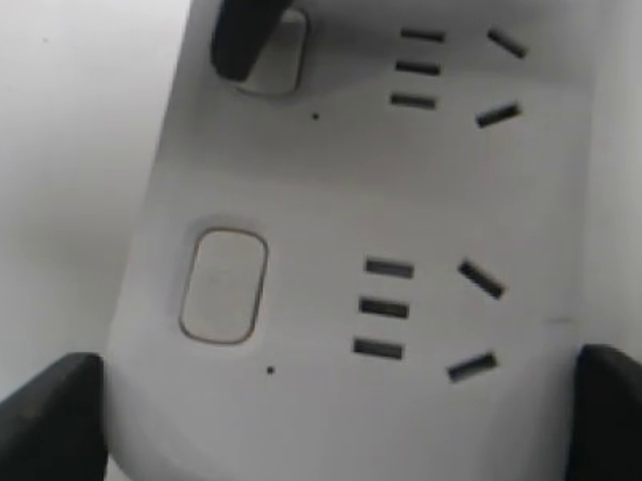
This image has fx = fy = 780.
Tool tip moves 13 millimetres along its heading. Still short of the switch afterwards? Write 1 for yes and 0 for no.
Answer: 1
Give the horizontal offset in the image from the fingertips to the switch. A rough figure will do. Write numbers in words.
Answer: left by ten millimetres
